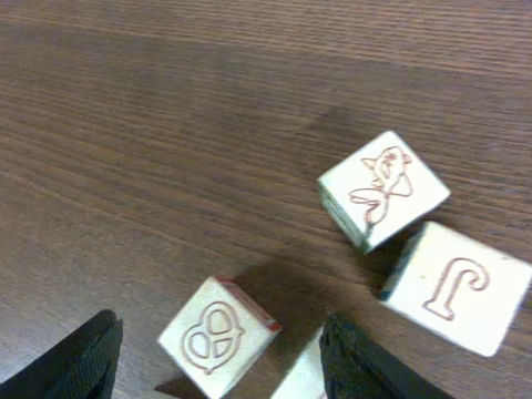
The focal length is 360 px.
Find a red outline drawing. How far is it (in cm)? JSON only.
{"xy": [207, 360], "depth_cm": 12.2}
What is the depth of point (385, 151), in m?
0.12
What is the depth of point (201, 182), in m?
0.17
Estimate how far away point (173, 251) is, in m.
0.17
